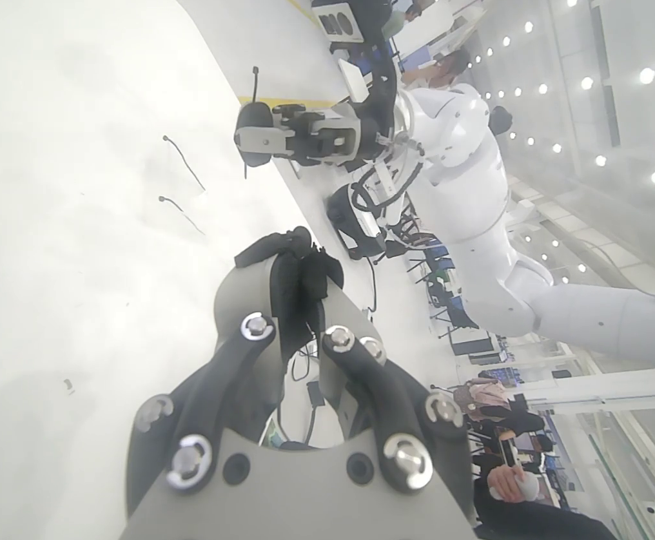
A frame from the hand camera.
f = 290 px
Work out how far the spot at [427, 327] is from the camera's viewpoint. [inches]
Approximately 180.9 in.

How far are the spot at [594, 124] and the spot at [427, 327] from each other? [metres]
I'd say 3.996 m.

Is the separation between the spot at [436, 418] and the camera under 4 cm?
Nope.

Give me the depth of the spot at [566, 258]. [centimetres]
Somewhere near 540.6 cm.

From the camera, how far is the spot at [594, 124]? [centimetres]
About 466.3 cm.

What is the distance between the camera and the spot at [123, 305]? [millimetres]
Somewhere near 258 mm.

